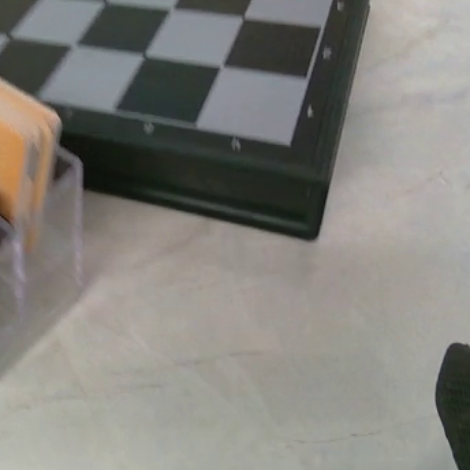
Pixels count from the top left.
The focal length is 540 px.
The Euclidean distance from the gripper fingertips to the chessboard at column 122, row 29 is 0.224 m.
